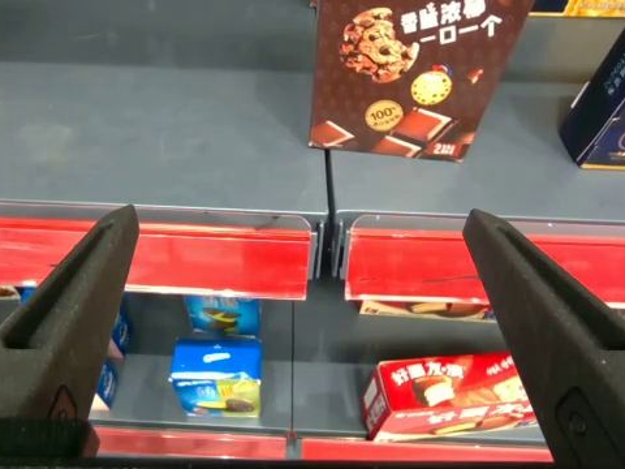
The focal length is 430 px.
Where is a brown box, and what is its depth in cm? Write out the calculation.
Location: (413, 72)
Opposite edges: (315, 68), (498, 81)
Apparent span = √((498 - 315)² + (81 - 68)²) = 183 px
Real span ≈ 8.7 cm
Distance from the camera = focal length · real span / apparent span = 430 · 8.7 / 183 = 20.4 cm
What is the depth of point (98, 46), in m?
0.333
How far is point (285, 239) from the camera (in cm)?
21.6
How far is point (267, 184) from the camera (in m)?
0.232
